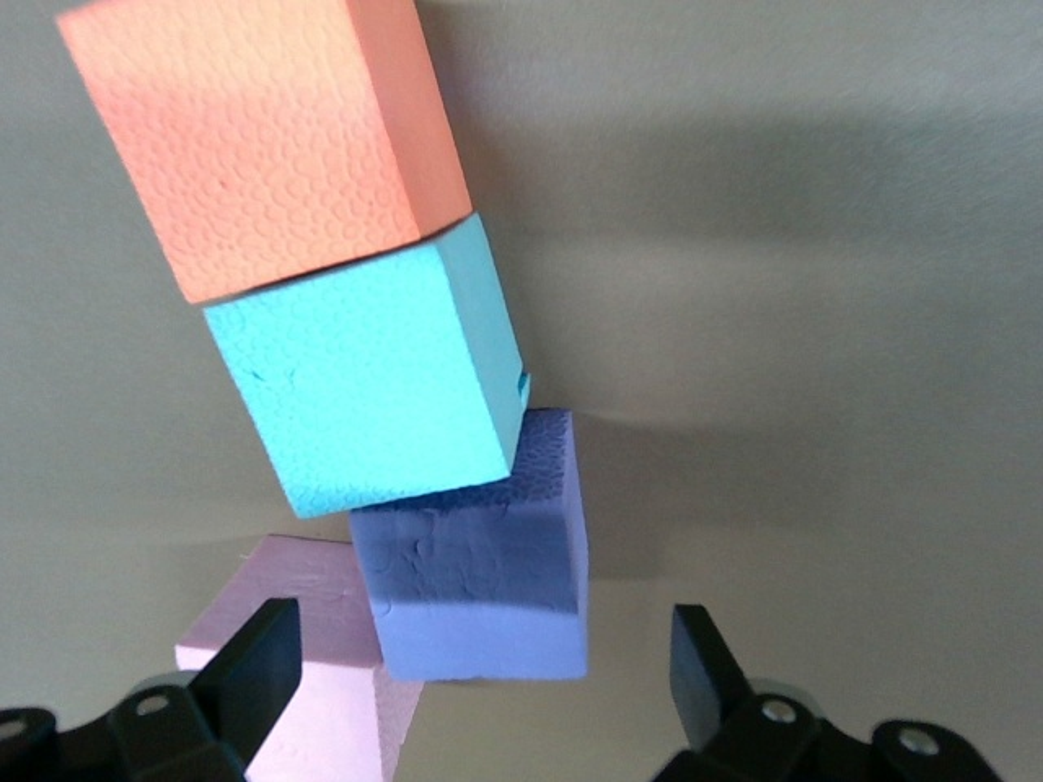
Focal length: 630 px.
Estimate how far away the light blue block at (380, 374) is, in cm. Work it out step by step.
True span ≈ 5.8 cm
Endpoints: (343, 268), (422, 494)
Span in the image = sqrt((422 - 343)^2 + (494 - 268)^2) = 239 px
Depth = focal length * true span / span in the image = 630 * 5.8 / 239 = 15.3 cm
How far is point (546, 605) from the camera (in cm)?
17.2
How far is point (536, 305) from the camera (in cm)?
20.0
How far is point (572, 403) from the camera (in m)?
0.21
